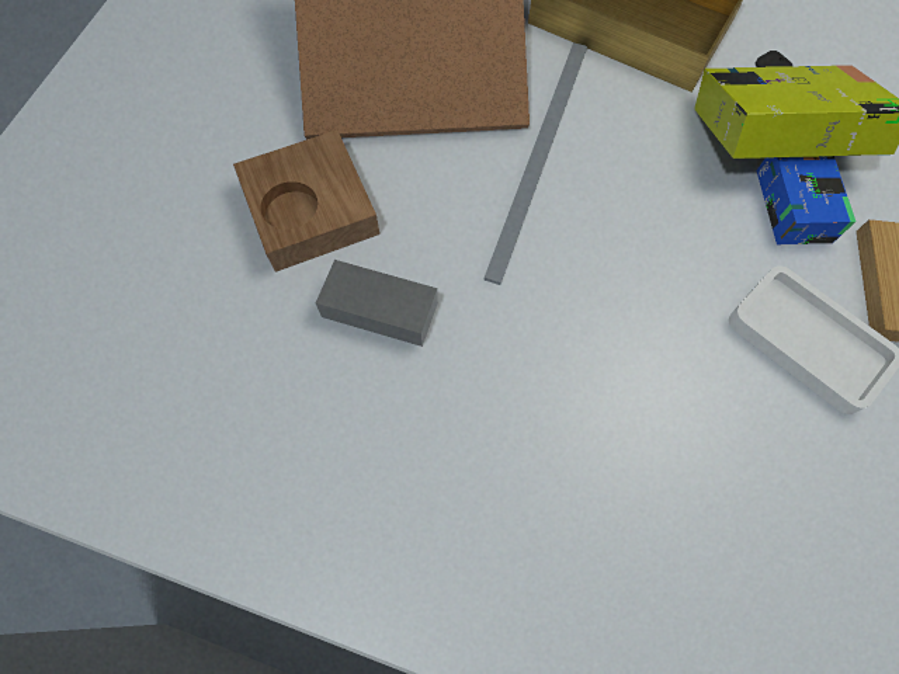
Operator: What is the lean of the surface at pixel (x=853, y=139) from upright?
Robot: 25 degrees
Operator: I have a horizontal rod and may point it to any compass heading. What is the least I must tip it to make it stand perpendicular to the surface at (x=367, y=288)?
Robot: 90 degrees
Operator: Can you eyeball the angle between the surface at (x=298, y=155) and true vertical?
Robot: 90 degrees
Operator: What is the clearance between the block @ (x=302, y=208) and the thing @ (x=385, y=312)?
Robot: 2 centimetres
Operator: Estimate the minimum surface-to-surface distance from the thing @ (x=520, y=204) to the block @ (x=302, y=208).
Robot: 8 centimetres
